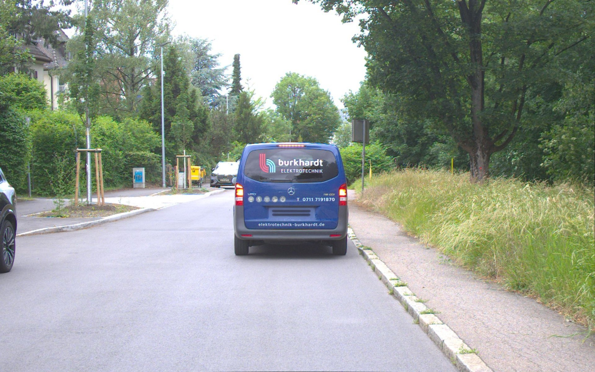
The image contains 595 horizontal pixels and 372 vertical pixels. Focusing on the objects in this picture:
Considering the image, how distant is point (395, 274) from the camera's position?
13.6 meters

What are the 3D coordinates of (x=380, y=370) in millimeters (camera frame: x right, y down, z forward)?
(625, 1386, 7858)

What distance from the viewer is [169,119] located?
206ft

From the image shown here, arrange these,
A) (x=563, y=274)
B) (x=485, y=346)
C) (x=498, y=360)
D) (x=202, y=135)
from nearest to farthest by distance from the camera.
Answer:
(x=498, y=360) → (x=485, y=346) → (x=563, y=274) → (x=202, y=135)

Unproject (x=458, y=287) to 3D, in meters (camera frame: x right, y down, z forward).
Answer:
(1.91, 1.22, 12.43)

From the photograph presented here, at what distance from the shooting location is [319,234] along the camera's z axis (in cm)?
1633

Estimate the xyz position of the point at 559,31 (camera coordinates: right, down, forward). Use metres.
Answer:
(8.62, -4.90, 34.68)

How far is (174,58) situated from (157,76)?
964 centimetres

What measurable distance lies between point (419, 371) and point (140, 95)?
61326 millimetres

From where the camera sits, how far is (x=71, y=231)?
2373 cm

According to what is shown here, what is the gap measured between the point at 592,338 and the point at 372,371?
79.9 inches

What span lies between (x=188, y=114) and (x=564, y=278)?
44.1 m

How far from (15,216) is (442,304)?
7092mm

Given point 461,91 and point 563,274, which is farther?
point 461,91

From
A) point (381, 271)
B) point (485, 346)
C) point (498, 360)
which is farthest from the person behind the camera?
point (381, 271)

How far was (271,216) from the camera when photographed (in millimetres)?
16322

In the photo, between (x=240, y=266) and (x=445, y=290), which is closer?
(x=445, y=290)

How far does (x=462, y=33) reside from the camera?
120 feet

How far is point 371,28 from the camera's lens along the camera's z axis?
4277 centimetres

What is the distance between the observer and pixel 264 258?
678 inches

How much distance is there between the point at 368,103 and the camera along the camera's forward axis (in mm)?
78881

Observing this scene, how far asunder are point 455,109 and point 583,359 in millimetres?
29948
